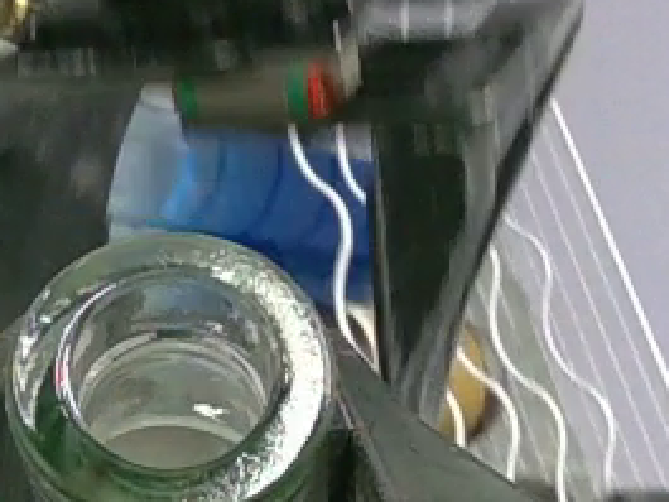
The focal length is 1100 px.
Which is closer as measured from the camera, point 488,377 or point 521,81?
point 521,81

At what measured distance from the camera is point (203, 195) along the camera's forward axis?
52.9cm

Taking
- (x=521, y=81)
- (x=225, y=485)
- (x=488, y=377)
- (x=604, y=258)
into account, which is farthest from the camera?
(x=604, y=258)

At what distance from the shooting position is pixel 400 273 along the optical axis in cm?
20.9

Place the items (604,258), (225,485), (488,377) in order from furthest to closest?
(604,258) > (488,377) > (225,485)

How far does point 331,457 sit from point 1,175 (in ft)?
0.521

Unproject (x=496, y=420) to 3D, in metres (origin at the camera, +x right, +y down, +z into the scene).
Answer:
(0.084, 0.090, 0.602)

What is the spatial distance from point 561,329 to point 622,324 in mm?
85

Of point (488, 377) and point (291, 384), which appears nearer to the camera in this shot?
point (291, 384)

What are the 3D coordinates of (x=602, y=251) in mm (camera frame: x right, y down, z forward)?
(187, -1, 802)

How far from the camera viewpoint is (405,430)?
4.13 inches

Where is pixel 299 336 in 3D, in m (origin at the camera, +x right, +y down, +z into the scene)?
(-0.004, 0.008, 0.102)

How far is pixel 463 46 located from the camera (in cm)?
22.4

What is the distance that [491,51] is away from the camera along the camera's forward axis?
222 millimetres

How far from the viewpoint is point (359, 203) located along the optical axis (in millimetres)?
577

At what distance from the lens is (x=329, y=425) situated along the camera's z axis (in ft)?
0.369

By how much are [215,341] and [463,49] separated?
133mm

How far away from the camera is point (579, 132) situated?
853 millimetres

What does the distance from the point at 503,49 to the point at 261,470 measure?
0.485ft

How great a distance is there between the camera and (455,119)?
0.194 metres

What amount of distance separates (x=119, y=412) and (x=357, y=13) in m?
0.136

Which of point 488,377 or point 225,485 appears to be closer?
point 225,485

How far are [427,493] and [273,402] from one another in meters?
0.017
